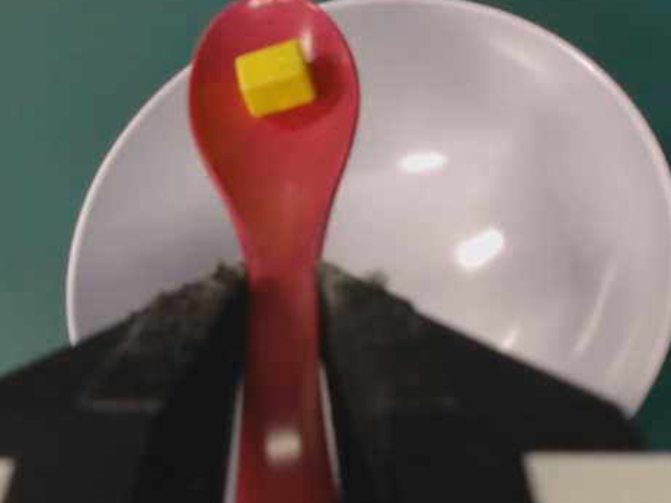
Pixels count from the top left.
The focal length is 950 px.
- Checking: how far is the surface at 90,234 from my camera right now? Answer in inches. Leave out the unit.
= 10.4
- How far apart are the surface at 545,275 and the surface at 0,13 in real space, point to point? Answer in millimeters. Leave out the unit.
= 273
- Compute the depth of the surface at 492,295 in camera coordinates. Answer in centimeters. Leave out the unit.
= 29.3
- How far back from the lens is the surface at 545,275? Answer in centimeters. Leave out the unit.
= 28.7
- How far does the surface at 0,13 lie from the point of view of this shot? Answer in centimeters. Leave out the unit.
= 41.6
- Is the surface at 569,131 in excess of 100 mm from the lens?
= Yes
